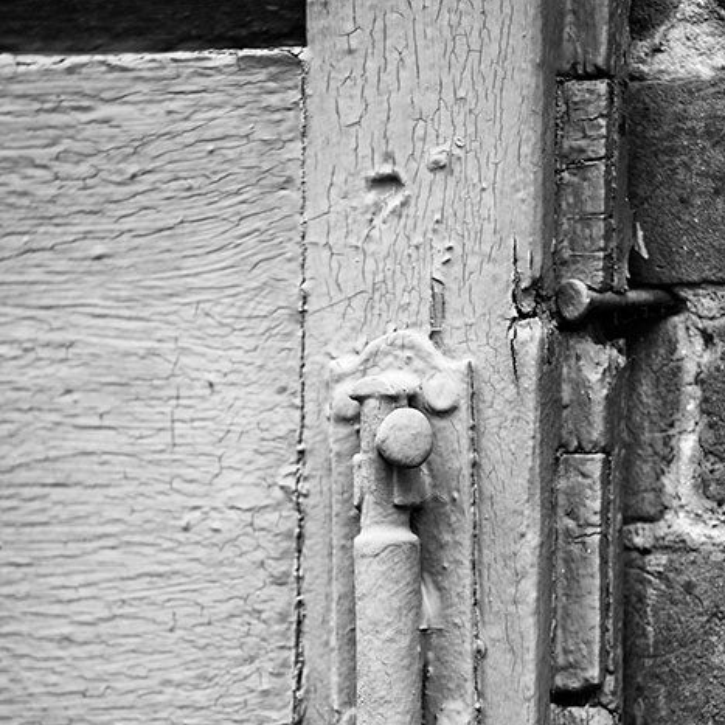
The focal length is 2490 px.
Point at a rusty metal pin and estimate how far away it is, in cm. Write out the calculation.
Location: (609, 301)
Edges: (556, 301), (680, 301)
Size in the image = 680 - 556 = 124 px
Actual size: about 3.9 cm
Distance from the camera = focal length * actual size / size in the image = 2490 * 3.9 / 124 = 78.3 cm
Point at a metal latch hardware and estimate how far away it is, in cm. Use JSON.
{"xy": [402, 551], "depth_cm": 74.8}
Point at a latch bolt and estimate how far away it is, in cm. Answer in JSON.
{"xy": [388, 562], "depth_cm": 74.8}
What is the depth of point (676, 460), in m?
0.800
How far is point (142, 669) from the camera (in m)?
0.780
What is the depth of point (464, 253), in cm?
76.2
